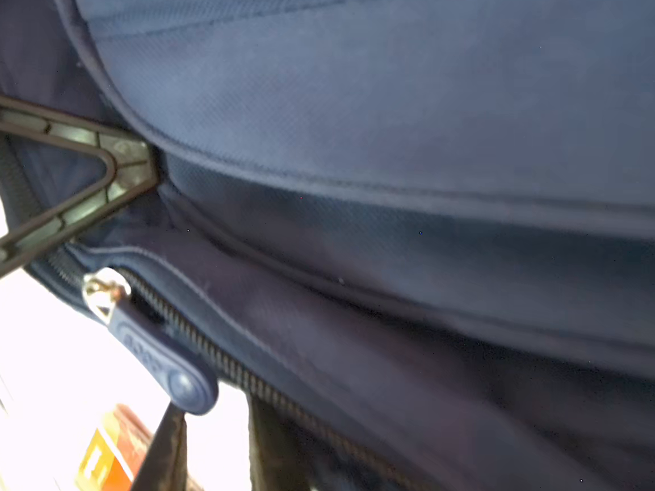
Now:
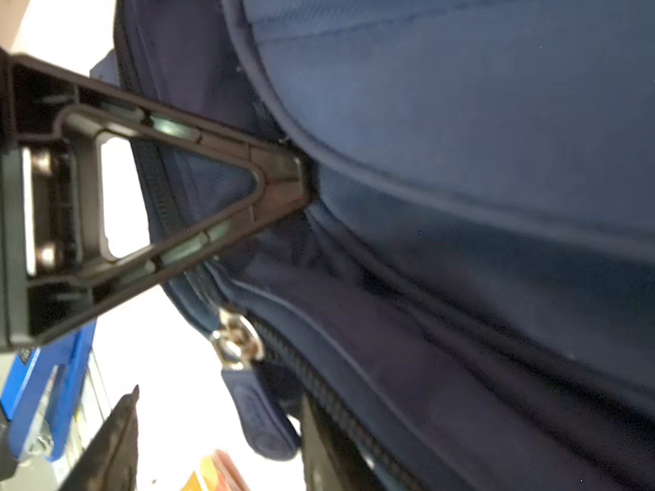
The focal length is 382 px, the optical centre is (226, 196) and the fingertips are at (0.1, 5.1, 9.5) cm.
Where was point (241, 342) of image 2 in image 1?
[108, 289]
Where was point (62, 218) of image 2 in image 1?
out of view
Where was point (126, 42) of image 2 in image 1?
out of view
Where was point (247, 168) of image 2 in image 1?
[97, 154]
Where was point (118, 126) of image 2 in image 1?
out of view
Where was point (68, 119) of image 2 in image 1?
out of view
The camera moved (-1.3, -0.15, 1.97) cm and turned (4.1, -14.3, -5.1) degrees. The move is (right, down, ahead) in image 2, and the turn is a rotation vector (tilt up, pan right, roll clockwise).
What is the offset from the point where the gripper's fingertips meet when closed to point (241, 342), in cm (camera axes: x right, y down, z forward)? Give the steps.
Same point in image 1: (108, 289)
Lens distortion: small
Without the rotation = (108, 289) rotated by (-4.1, 14.3, 5.1) degrees = (197, 307)
Parallax in x = 197 - 241 = -44 px
Pixels from centre = 197 - 226 = -29 px
Depth = (focal length * move right - pixels from centre * move ahead) / parallax = (382 * (-1.3) - (-29) * 1.97) / (-44) = (-496.6 - (-57.13)) / (-44) = -439.47 / (-44) = 10.0 cm
Right of the camera: about 0.4 cm
Down from the camera: about 3.6 cm
From the fingertips = (right, down, depth) - fingertips = (0.4, 3.6, 10.0) - (0.1, 5.1, 9.5) = (0.3, -1.5, 0.5) cm
Between the fingers? maybe
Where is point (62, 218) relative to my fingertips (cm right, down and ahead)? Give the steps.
Same point in image 1: out of view, so can't triangulate
Depth by eye: about 10.9 cm
Right of the camera = (x - centre x) * depth / focal length = (62 - 226) * 10.9 / 382 = -4.7 cm
Down from the camera = (y - centre y) * depth / focal length = (218 - 196) * 10.9 / 382 = 0.6 cm
From the fingertips = (right, down, depth) - fingertips = (-4.7, 0.6, 10.9) - (0.1, 5.1, 9.5) = (-4.8, -4.5, 1.4) cm
Between the fingers? no
